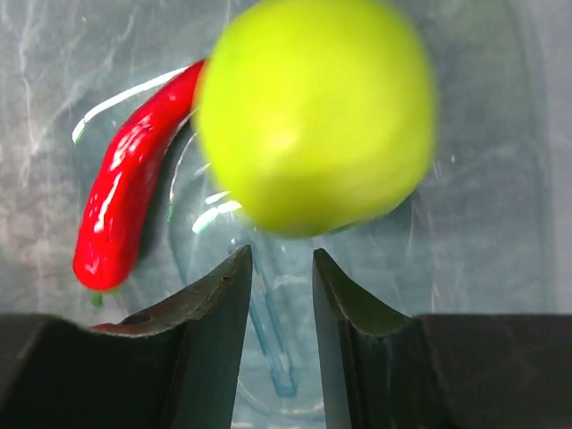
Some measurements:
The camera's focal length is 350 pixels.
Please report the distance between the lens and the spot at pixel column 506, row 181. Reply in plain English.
I'd estimate 160 mm.
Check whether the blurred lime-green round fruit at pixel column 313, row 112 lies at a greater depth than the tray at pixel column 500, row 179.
Nope.
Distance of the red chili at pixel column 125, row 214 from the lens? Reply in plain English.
It's roughly 169 mm from the lens.
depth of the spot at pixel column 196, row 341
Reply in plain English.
74 mm or so.
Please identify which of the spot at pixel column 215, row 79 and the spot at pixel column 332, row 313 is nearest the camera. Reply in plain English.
The spot at pixel column 332, row 313.
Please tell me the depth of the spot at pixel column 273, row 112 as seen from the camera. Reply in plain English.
Somewhere near 110 mm.
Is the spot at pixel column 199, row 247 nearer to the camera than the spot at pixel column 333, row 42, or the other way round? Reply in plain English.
The closer one is the spot at pixel column 333, row 42.
